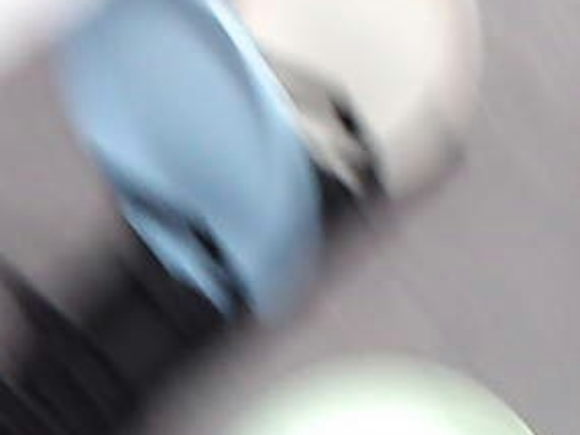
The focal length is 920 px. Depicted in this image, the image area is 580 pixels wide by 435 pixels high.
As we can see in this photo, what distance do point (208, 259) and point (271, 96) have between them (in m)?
0.139

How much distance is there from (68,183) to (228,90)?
247mm

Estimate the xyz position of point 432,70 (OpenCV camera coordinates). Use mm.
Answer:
(95, -99, 625)

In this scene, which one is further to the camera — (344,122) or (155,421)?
(344,122)

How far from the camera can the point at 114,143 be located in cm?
64.8

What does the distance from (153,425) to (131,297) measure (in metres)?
0.105

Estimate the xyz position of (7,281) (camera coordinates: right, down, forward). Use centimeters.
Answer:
(-20.4, 4.8, 70.0)

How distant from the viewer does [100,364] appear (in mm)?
602

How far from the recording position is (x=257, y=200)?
57.9cm

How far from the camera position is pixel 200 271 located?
0.621 meters

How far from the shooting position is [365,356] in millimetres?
580

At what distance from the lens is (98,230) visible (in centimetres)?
71.9

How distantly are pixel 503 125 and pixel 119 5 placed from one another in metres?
0.293

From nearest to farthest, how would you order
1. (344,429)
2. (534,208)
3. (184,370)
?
(344,429)
(184,370)
(534,208)

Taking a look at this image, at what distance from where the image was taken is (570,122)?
69.4cm

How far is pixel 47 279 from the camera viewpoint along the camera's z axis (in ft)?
2.273

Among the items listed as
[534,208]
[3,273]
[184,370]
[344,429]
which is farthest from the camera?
[3,273]

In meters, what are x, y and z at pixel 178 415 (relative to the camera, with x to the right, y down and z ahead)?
(-0.070, 0.124, 0.579)

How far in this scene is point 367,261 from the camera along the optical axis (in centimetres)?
63.7

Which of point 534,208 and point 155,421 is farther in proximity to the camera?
point 534,208

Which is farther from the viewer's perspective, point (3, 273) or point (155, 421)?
point (3, 273)

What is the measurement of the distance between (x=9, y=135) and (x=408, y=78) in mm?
363

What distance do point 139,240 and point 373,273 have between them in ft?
0.528
